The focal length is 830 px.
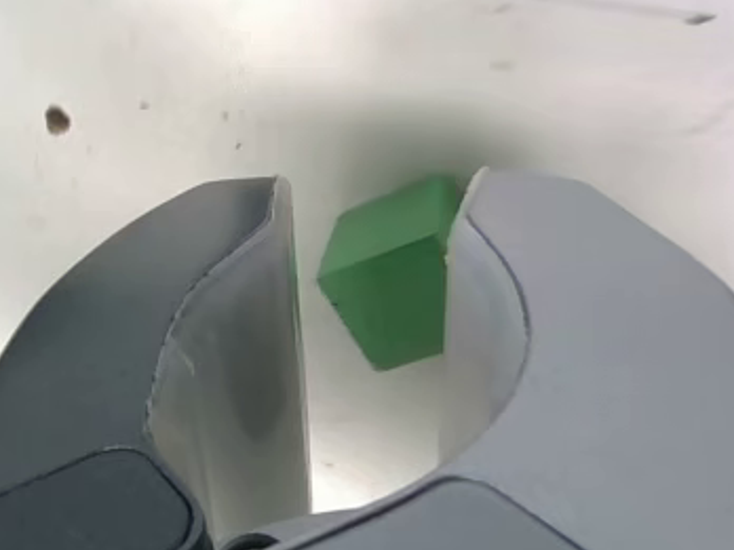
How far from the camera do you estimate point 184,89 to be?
26.1cm

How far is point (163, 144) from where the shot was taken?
274 mm

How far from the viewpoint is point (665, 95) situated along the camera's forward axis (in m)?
0.24

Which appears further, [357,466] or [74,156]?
[357,466]

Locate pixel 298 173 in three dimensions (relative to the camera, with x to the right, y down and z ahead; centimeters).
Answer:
(-2.3, -3.4, 27.3)

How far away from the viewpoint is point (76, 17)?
252 millimetres

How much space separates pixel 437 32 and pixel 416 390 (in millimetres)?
139

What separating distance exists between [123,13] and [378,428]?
0.18 meters

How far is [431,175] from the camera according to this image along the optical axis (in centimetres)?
26.7

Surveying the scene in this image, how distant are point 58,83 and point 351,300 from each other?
0.12 metres

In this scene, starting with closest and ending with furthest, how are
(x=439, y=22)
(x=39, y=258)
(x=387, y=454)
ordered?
(x=439, y=22), (x=39, y=258), (x=387, y=454)

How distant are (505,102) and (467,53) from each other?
1.9cm

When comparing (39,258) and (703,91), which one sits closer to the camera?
(703,91)

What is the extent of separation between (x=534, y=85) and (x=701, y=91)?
1.80 inches

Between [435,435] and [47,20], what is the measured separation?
21.0 centimetres

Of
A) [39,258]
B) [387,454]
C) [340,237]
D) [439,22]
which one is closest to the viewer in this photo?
[439,22]

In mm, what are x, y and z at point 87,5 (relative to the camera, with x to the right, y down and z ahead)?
(-88, -85, 249)

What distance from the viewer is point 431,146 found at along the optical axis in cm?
26.2

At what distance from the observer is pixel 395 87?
0.828 feet

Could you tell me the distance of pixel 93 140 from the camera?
276 millimetres

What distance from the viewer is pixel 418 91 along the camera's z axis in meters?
0.25

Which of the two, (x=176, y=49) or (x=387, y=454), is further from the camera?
(x=387, y=454)

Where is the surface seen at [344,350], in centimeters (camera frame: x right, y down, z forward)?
(-0.9, 2.9, 31.4)
